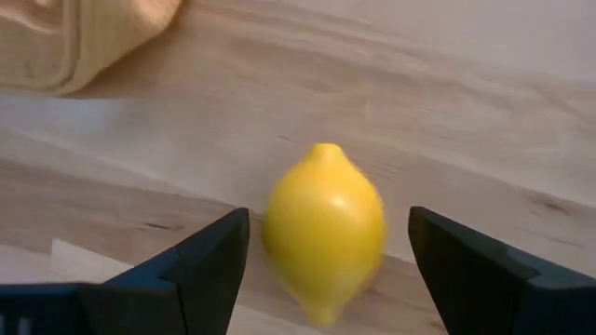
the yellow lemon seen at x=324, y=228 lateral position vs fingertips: Left by 4 mm
